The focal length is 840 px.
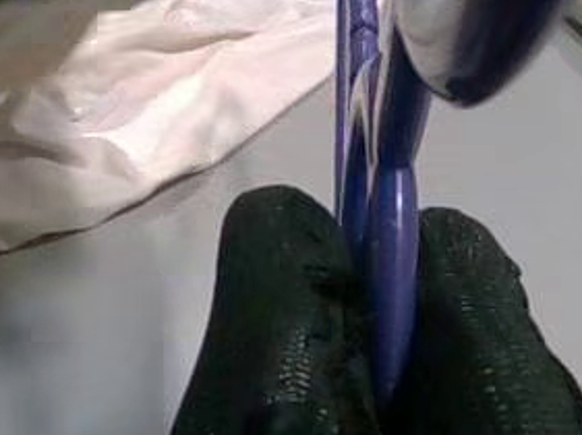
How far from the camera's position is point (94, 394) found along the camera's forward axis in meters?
0.227

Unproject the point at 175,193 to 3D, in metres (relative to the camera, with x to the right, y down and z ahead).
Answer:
(-0.042, -0.009, 0.308)

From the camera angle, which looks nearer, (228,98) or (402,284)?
(402,284)

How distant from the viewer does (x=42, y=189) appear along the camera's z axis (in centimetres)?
28.2

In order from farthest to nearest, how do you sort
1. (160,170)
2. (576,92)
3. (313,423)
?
1. (576,92)
2. (160,170)
3. (313,423)

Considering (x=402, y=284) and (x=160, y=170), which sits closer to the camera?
(x=402, y=284)

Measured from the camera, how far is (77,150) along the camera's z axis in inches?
11.74

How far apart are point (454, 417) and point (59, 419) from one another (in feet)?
0.575

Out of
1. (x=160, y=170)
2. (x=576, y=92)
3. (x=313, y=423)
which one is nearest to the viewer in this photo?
(x=313, y=423)

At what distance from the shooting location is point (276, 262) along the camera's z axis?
2.84 inches

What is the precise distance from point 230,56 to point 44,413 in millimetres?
217

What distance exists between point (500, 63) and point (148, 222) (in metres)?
0.244

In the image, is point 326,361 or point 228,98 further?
point 228,98

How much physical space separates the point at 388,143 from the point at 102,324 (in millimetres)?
187

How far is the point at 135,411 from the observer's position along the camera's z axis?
224mm

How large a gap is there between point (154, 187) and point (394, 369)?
0.783 ft

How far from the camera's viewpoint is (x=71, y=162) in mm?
294

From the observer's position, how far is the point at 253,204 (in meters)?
0.081

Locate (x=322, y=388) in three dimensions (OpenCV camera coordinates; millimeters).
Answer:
(2, 12, 62)

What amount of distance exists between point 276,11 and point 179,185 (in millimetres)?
174

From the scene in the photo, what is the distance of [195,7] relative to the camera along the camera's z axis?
43.5cm

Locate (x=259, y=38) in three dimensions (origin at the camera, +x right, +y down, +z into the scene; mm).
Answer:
(-15, -90, 417)

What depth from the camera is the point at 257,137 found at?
1.143ft
